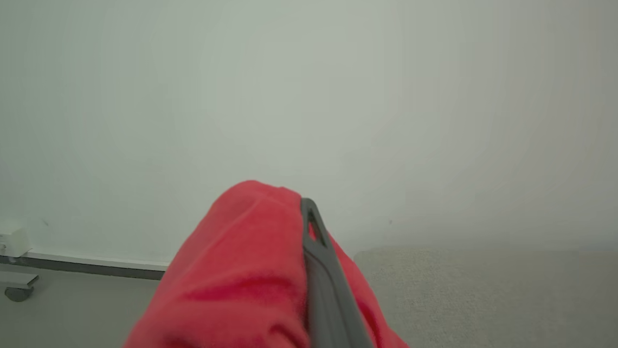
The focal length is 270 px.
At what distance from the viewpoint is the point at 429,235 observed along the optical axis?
70.6 centimetres

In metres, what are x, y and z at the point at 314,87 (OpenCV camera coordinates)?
(0.009, -0.189, 0.594)

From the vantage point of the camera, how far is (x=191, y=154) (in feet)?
2.168

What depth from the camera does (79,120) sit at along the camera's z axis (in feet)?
2.111

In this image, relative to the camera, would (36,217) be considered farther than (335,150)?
Yes

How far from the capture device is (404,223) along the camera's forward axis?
27.41 inches

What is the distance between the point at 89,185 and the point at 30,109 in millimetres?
235

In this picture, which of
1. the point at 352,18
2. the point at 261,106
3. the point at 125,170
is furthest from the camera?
the point at 125,170

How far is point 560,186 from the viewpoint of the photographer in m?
0.636

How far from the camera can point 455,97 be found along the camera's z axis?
585 millimetres

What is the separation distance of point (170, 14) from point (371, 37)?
0.419 m

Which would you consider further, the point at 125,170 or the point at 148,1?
the point at 125,170

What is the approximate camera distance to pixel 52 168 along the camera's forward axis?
27.25 inches

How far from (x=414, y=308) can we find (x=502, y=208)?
0.488m

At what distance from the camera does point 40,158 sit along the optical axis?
684 mm

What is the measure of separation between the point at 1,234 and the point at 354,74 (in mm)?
1115

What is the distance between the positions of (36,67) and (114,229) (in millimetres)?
453

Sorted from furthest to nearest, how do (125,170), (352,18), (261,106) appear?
(125,170), (261,106), (352,18)

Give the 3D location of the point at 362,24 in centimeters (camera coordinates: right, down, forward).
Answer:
(10.5, -29.9, 54.9)

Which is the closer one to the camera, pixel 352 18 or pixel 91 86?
pixel 352 18

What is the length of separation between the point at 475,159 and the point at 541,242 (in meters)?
0.320

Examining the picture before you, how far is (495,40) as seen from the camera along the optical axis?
54.4 cm

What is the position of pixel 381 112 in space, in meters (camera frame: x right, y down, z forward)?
(0.160, -0.137, 0.604)
